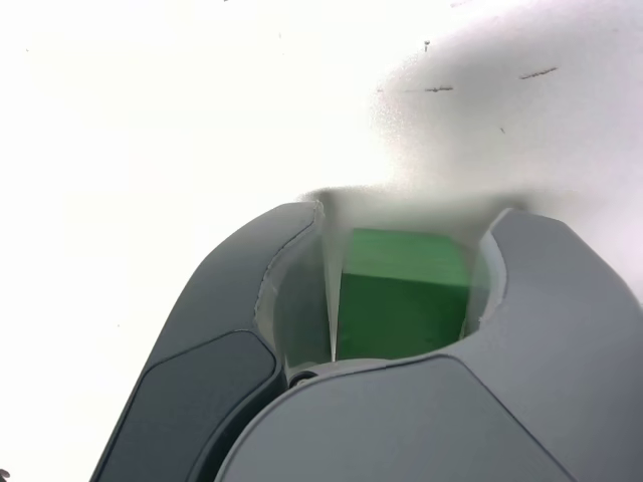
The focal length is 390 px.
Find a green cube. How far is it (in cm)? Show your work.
Location: (405, 280)
Opposite edges: (340, 293), (466, 302)
Apparent span = √((466 − 340)² + (302 − 293)²) = 126 px
Actual span ≈ 3.9 cm
Depth = focal length × actual span / apparent span = 390 × 3.9 / 126 = 12.1 cm
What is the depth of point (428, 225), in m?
0.15
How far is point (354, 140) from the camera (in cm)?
14.5
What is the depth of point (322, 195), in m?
0.15
